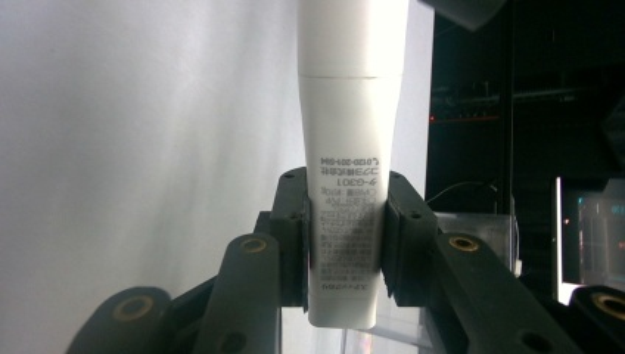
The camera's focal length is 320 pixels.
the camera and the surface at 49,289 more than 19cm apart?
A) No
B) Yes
A) No
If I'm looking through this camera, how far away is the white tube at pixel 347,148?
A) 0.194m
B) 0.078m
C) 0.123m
B) 0.078m
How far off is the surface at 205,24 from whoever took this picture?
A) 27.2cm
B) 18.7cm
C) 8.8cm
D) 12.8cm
D) 12.8cm
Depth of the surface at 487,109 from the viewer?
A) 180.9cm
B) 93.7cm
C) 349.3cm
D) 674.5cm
A) 180.9cm
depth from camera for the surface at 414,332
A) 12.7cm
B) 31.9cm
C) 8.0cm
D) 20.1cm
D) 20.1cm
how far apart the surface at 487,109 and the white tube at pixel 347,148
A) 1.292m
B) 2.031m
B) 2.031m
